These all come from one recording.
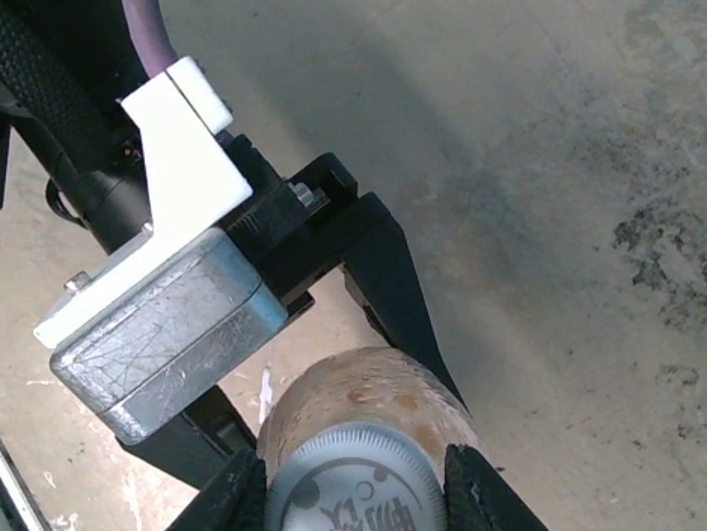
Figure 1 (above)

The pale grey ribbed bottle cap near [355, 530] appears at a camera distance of 3.5 inches.
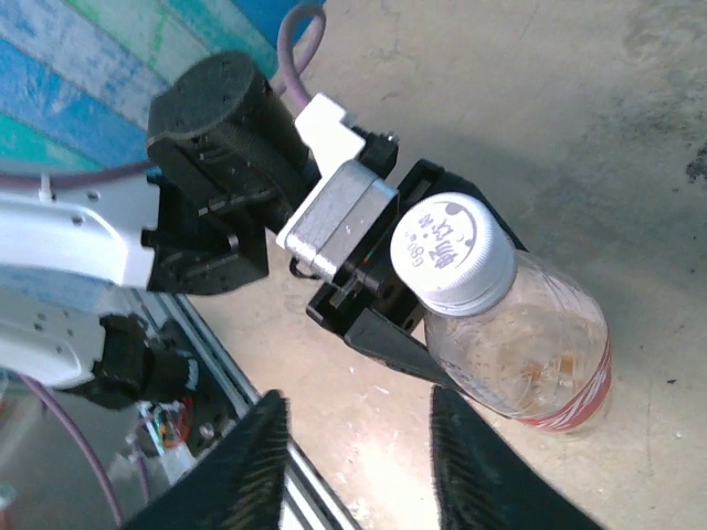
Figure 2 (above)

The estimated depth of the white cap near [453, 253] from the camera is 4.3 inches.
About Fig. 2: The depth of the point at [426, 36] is 21.1 inches.
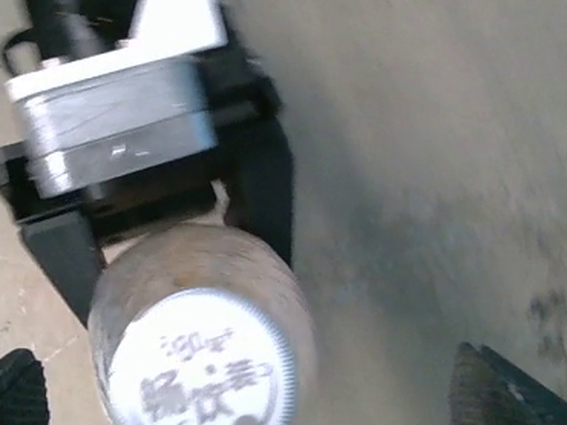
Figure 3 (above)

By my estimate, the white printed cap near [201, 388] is 3.6 inches from the camera.
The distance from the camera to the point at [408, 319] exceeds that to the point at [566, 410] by 13.4 inches.
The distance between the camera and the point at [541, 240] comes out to 17.8 inches.
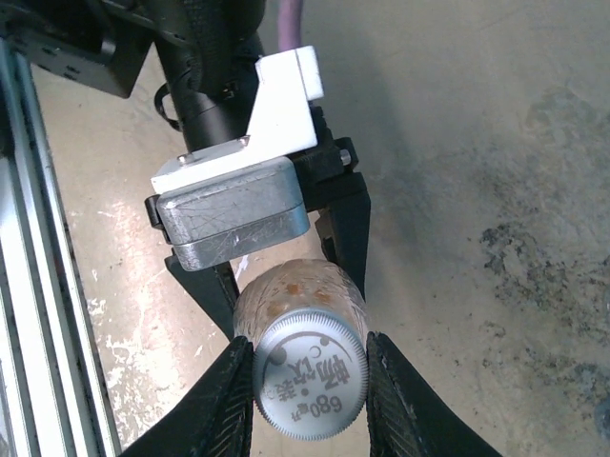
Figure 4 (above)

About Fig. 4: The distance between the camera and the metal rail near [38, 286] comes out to 13.9 inches.
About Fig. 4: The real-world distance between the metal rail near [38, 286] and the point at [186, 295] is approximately 5.7 inches.
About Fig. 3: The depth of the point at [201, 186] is 8.4 inches.
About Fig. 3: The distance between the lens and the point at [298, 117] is 18.5 inches.
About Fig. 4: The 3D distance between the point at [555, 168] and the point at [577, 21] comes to 6.9 inches.
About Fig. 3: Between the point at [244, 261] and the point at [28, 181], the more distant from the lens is the point at [28, 181].
